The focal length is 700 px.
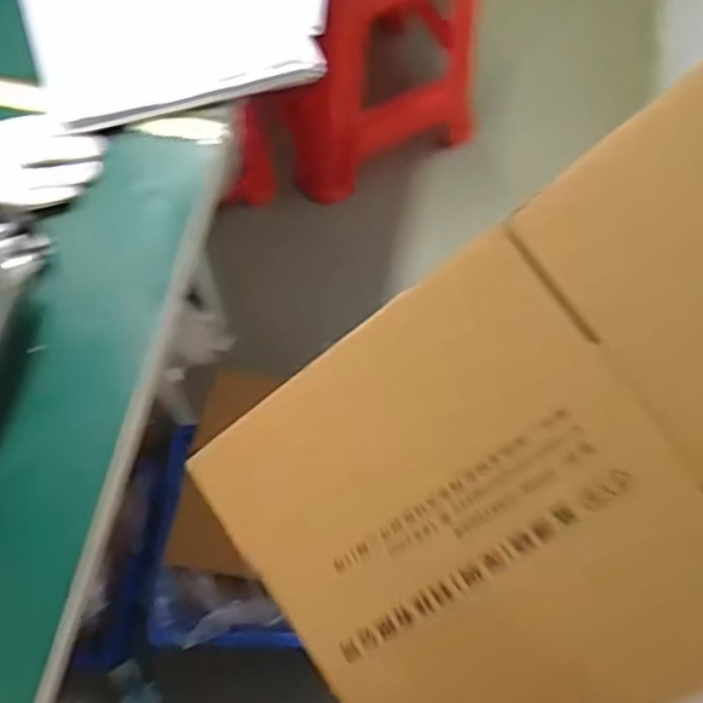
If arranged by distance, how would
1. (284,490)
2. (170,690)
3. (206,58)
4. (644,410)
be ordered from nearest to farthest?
(644,410), (284,490), (206,58), (170,690)

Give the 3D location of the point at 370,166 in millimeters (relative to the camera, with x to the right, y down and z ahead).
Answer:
(44, -416, 1577)

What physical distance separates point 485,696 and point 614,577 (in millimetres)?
103

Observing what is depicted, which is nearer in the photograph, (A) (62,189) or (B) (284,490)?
(B) (284,490)

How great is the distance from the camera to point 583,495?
1.270ft

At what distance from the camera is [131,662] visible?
1098 mm

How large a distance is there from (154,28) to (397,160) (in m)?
0.99

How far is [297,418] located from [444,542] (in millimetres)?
119

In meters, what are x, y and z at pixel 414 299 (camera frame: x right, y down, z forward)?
(0.038, -0.031, 0.420)

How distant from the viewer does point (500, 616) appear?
0.40 meters

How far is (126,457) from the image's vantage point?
0.50 meters

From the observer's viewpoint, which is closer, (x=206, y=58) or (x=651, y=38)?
(x=206, y=58)

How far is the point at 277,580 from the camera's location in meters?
0.45

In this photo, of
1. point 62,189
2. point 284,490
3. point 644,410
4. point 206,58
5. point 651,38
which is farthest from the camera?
point 651,38

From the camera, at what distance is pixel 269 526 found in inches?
17.64

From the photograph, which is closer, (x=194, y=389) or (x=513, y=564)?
(x=513, y=564)

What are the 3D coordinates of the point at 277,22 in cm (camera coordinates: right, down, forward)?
(-6.6, -29.7, 63.4)

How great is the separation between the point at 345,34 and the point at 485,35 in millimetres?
661

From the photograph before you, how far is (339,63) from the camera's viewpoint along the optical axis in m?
1.28

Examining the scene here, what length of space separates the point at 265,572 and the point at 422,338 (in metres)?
0.18

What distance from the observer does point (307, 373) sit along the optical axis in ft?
1.46

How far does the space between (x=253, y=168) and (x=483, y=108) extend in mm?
717

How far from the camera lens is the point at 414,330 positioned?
422 millimetres
